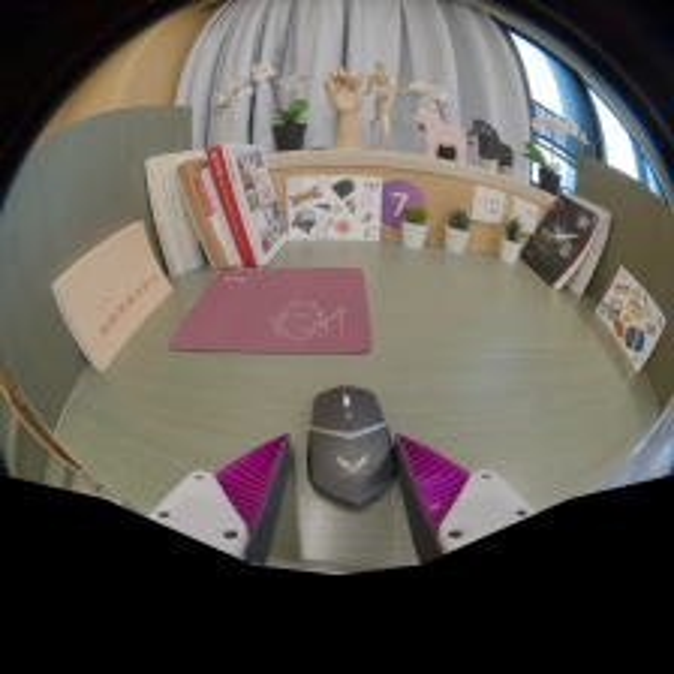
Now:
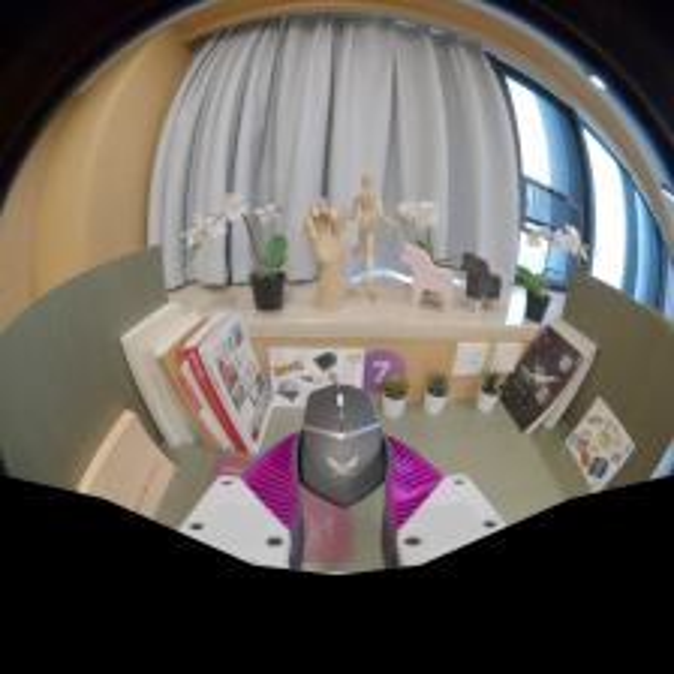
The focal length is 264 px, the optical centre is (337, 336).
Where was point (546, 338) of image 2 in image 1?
[561, 204]
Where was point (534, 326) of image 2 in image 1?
[549, 196]
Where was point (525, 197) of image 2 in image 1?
[534, 112]
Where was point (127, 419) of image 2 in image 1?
[132, 227]
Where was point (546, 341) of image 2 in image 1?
[561, 207]
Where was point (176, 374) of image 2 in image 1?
[193, 178]
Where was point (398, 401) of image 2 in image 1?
[419, 227]
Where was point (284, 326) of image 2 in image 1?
[303, 156]
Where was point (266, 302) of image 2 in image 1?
[286, 143]
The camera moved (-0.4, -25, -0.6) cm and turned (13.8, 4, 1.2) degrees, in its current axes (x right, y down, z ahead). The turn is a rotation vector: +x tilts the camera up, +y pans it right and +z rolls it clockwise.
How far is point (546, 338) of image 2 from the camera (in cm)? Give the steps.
Match in image 1: (561, 204)
Lens distortion: too large to triangulate
Depth ≈ 53.3 cm
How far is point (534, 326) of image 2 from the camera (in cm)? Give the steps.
Match in image 1: (549, 196)
Lens distortion: too large to triangulate
Depth ≈ 57.3 cm
